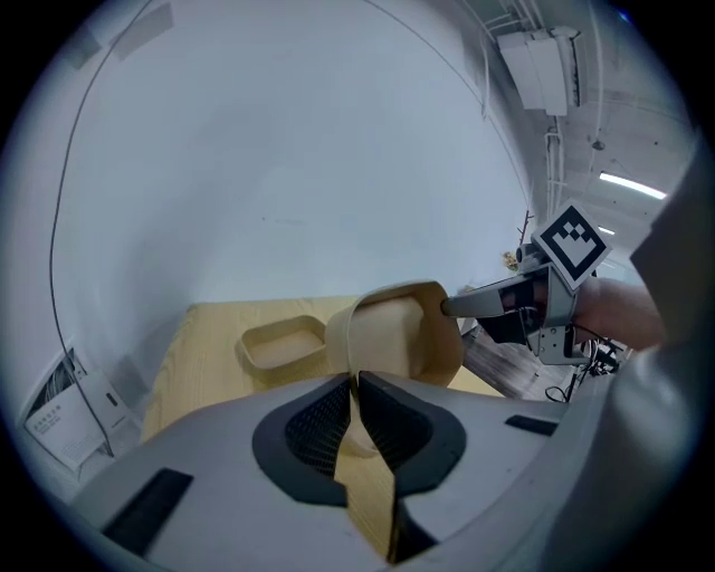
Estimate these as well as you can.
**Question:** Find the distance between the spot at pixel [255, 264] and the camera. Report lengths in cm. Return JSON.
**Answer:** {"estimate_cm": 44.2}

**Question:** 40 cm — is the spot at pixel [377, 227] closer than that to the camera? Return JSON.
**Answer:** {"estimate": false}

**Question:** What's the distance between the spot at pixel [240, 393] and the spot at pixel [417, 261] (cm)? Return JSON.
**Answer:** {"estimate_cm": 82.5}

